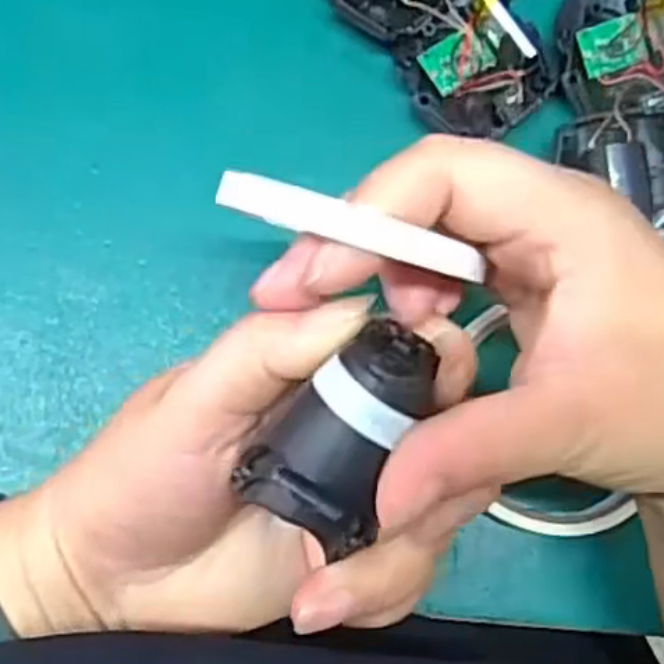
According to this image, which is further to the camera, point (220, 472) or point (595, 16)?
point (595, 16)

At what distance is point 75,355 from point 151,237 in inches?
2.07

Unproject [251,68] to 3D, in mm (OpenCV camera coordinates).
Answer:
(-32, -103, 366)

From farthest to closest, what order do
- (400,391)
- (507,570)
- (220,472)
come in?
1. (507,570)
2. (220,472)
3. (400,391)

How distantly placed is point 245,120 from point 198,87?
0.023 m

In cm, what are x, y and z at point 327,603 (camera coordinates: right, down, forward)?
(-0.1, 6.5, 22.0)

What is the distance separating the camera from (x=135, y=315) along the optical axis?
346mm

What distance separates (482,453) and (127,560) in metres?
0.107

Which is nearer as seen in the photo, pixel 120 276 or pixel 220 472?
pixel 220 472

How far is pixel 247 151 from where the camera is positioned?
362 millimetres

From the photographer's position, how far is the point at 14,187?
348 mm

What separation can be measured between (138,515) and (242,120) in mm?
178

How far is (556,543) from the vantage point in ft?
1.112

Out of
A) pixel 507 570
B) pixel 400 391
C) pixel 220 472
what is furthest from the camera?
pixel 507 570

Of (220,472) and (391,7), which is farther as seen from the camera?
(391,7)

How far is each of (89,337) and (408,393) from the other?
0.557ft

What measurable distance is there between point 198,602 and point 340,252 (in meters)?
0.113

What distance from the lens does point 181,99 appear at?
1.189 ft

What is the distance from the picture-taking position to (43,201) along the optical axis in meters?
0.349

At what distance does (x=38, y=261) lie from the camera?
344 mm

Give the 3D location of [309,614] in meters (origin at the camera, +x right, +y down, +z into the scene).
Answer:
(-0.005, 0.067, 0.218)

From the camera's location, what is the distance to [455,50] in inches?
14.02

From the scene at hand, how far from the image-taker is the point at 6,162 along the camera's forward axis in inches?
13.76
